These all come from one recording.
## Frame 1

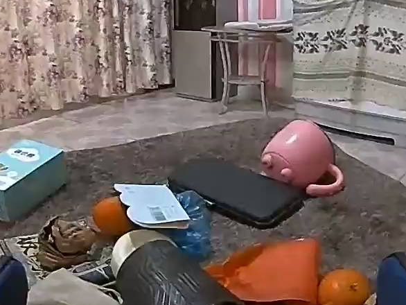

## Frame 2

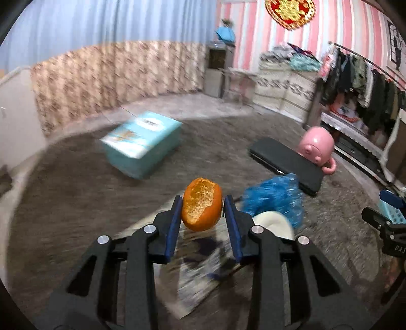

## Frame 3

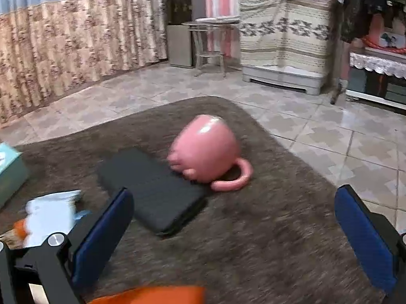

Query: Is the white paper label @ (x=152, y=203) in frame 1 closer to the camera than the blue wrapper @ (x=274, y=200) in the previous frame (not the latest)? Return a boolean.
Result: false
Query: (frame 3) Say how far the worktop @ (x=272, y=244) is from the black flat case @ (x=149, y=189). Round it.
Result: 16cm
